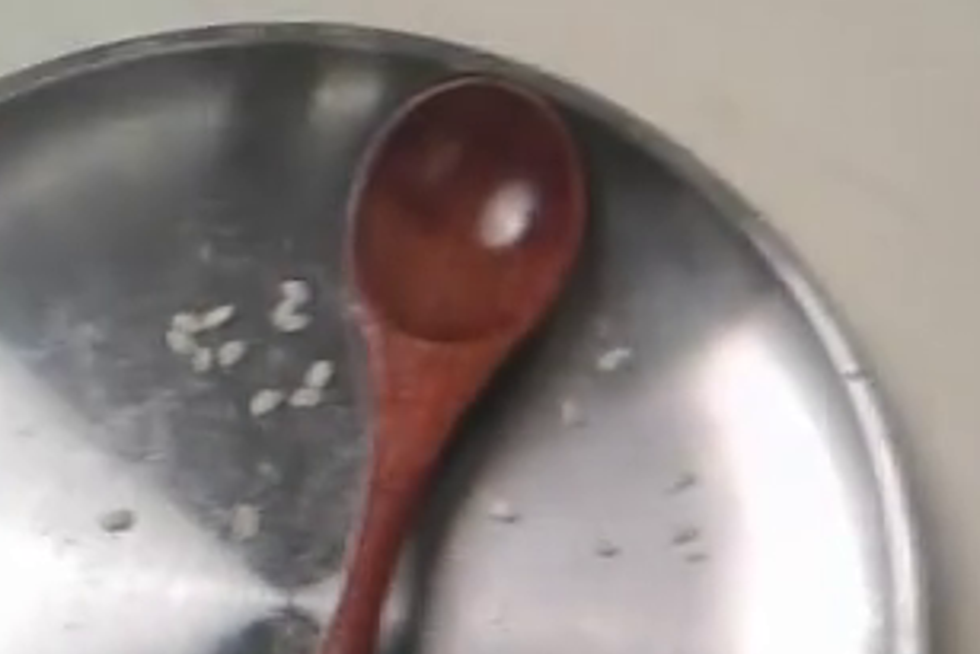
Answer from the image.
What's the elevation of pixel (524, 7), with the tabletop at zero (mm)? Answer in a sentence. It's 0 millimeters up.
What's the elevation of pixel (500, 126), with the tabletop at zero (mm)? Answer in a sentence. It's 17 millimeters up.
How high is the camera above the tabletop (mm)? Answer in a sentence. It's 253 millimeters up.
